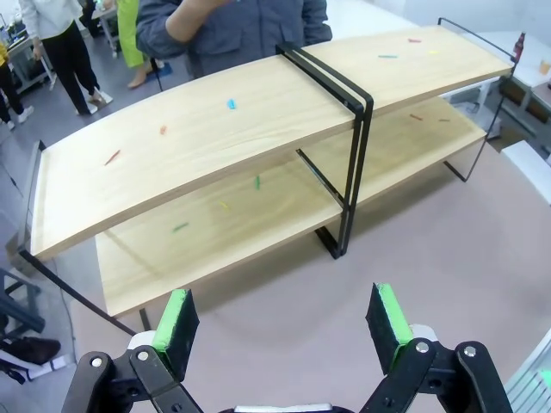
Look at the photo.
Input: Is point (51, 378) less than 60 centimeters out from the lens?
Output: no
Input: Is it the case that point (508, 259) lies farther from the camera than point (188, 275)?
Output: yes
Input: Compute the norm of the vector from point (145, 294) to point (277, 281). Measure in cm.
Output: 25.8 centimeters
